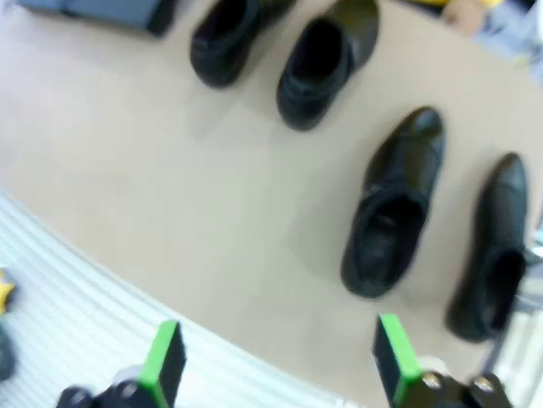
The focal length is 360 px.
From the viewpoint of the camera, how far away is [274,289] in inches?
17.86

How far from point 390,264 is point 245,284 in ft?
0.627

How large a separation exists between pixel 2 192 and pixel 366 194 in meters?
0.817

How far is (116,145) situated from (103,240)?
146 mm

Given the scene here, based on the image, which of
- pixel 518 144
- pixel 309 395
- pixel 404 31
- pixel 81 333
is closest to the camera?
pixel 518 144

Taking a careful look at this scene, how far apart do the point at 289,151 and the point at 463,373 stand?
0.396m

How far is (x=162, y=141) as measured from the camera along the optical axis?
50.5 cm

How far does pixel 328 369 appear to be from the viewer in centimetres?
42.8

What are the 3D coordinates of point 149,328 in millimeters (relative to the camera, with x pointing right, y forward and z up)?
(-222, 596, -225)

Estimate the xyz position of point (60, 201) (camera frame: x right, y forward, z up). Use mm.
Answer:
(-341, 509, 9)

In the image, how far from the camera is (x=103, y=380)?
58.7cm

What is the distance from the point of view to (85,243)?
49.2cm

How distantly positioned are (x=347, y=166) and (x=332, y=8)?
23.0cm

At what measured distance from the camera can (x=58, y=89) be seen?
1.800 ft

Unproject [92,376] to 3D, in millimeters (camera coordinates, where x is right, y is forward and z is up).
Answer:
(-359, 592, -338)

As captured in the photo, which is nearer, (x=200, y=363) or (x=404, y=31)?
(x=404, y=31)

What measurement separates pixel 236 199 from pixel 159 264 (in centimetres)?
14.1

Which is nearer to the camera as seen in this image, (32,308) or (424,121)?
(424,121)

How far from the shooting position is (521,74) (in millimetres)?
471

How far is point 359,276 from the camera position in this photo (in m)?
0.362

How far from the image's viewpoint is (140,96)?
20.60 inches

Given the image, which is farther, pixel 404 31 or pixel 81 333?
pixel 81 333

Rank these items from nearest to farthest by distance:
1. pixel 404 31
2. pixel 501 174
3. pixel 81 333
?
pixel 501 174 < pixel 404 31 < pixel 81 333
